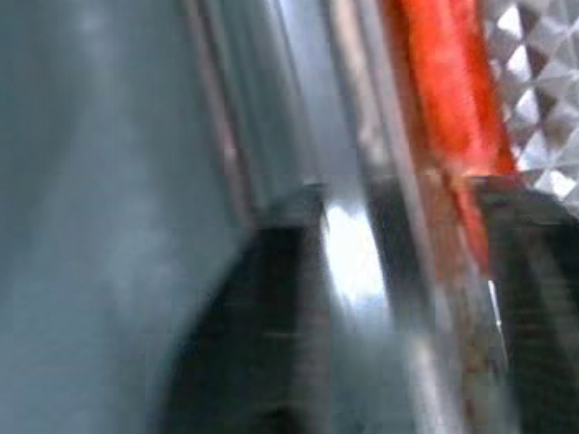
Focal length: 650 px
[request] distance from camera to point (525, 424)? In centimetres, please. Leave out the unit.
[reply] 8.2
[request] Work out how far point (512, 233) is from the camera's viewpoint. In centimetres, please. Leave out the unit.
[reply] 7.8
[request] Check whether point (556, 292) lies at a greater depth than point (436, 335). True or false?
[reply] False.
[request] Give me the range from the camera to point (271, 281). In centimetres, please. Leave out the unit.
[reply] 7.5
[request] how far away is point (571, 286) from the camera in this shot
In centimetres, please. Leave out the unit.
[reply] 6.9
